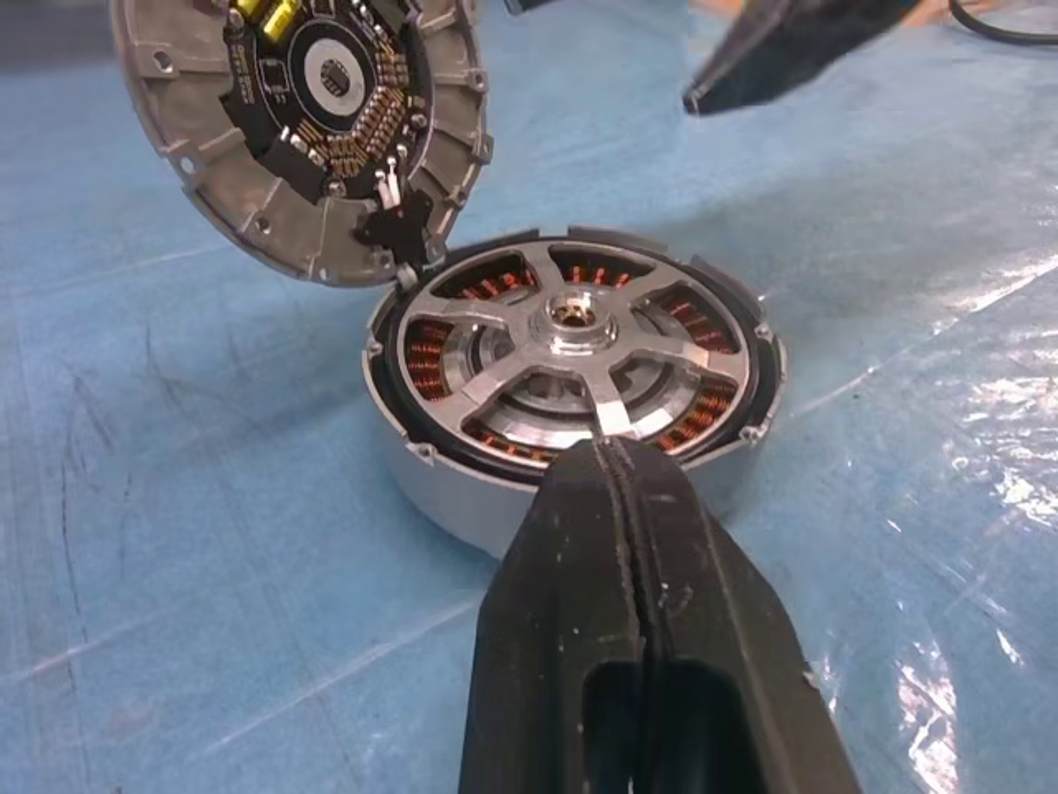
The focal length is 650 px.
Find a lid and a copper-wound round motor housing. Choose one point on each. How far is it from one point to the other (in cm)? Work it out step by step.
Lid: at (318, 124), depth ~ 14.4 cm
Copper-wound round motor housing: at (541, 343), depth ~ 14.7 cm
Offset across the image ~ 7.0 cm
Depth offset = 14.7 - 14.4 = 0.3 cm
Straight-line distance = sqrt(offset across the image**2 + depth offset**2) = sqrt(7.0**2 + 0.3**2) = 7.0 cm
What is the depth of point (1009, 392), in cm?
19.0
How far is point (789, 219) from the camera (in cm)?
26.0
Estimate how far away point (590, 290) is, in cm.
16.1
